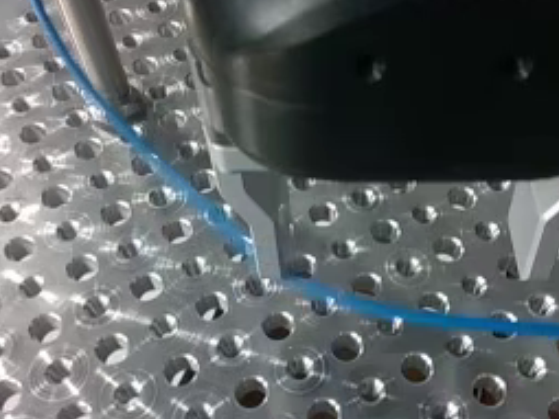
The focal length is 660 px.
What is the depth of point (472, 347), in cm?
18.6
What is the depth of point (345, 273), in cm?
19.7
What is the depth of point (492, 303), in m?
0.193
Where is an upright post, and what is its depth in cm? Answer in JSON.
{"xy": [84, 25], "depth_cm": 19.4}
